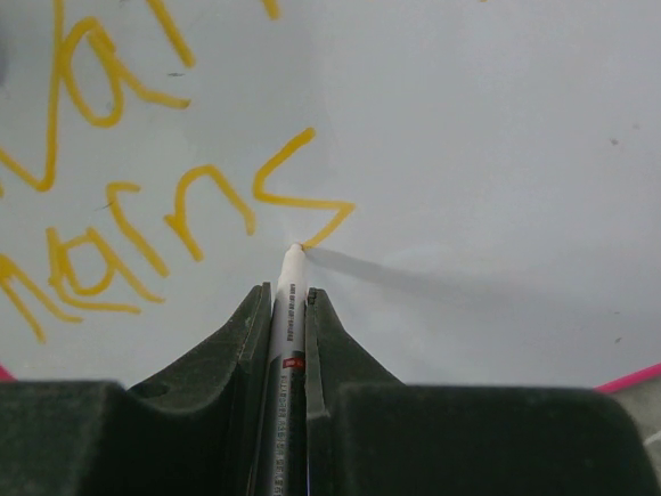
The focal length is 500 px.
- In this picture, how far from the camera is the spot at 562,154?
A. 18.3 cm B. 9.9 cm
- A
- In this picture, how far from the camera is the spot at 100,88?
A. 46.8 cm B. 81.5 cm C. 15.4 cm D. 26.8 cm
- C
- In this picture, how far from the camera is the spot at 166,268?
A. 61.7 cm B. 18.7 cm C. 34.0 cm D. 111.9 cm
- B
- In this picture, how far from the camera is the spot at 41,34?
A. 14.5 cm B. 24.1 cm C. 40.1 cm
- A
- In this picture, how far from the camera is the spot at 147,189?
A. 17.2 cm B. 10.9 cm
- A
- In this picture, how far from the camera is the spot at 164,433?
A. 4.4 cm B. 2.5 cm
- A
